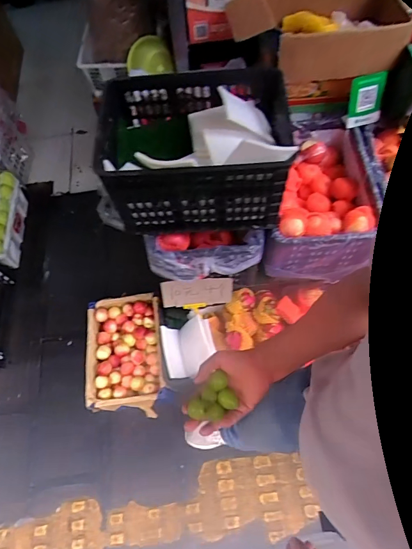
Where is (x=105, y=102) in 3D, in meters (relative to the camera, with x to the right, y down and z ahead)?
(-0.283, -0.488, 1.020)

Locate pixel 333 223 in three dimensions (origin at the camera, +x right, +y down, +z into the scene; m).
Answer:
(0.407, -0.162, 1.148)

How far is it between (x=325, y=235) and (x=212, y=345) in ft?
1.91

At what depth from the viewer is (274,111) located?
41.29 inches

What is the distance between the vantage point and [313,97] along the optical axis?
1.29 m

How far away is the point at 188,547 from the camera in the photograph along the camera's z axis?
1316 millimetres

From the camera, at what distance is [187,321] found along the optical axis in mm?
1474

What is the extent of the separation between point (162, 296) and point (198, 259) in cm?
28.5

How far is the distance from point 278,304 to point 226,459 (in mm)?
653

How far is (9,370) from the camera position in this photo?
61.90 inches

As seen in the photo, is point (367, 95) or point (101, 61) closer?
point (367, 95)

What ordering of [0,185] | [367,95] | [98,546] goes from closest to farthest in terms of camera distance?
[367,95]
[98,546]
[0,185]

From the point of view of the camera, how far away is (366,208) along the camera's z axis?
1.11 metres

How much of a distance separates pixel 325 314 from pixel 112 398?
1.01 metres

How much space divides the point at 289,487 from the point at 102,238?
56.62 inches

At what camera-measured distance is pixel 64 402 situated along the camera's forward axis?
1.53m

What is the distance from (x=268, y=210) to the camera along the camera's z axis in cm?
103.6

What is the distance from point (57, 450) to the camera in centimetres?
146.1

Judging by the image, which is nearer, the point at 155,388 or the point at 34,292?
the point at 155,388

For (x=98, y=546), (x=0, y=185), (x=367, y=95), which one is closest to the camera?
(x=367, y=95)

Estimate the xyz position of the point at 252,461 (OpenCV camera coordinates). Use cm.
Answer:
(18.3, 73.7, 141.8)

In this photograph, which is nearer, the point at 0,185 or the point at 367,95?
the point at 367,95

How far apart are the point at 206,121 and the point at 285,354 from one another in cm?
75.7
